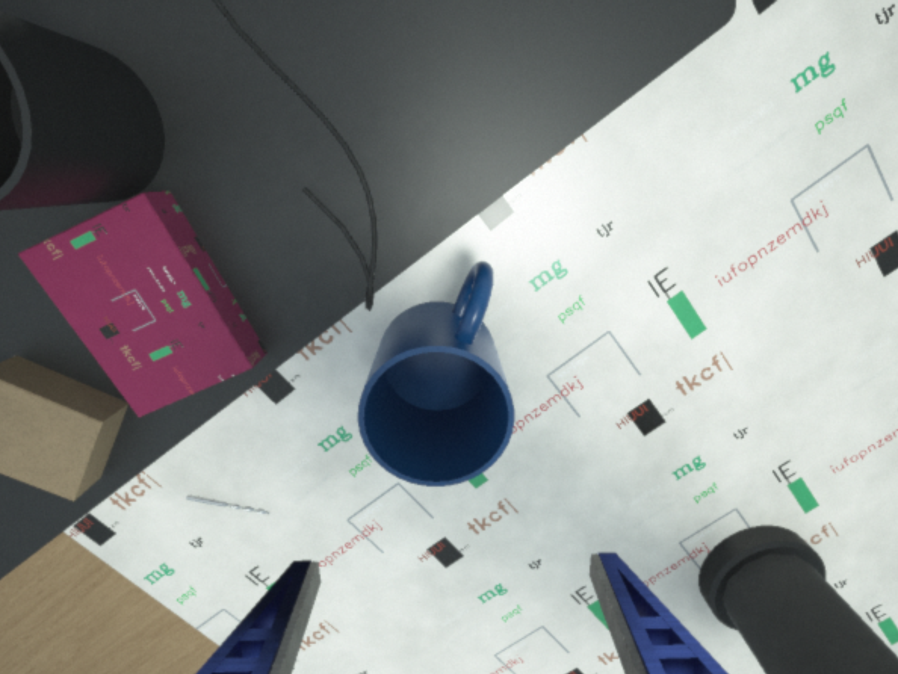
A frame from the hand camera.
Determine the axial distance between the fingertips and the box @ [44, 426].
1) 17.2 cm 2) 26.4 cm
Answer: 1
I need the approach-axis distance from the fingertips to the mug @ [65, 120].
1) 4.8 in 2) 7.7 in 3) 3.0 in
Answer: 1
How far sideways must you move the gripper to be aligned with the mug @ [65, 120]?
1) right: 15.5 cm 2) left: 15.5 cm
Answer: 2
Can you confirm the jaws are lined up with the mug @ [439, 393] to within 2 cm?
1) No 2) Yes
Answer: 1
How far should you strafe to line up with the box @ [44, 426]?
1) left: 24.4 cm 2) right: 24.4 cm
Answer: 1
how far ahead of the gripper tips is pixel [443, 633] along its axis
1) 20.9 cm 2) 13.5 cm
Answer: 1
